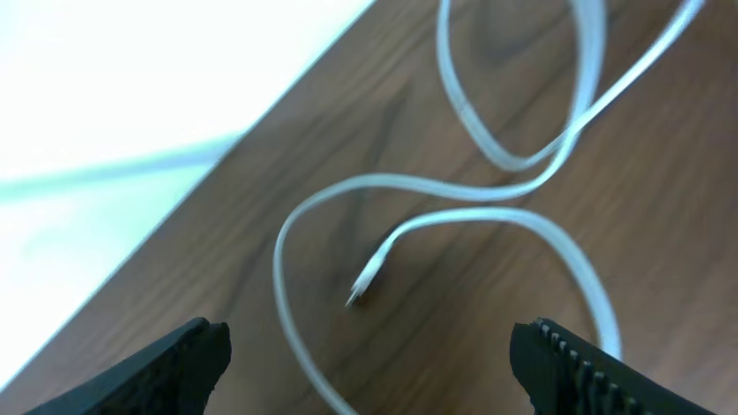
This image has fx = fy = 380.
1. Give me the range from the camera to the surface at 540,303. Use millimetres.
148mm
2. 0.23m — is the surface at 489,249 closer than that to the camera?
yes
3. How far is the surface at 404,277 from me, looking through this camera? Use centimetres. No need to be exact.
17cm
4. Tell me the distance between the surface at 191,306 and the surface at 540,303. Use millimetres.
166mm
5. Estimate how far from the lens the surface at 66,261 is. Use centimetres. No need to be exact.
19cm
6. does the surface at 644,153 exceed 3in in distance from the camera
yes
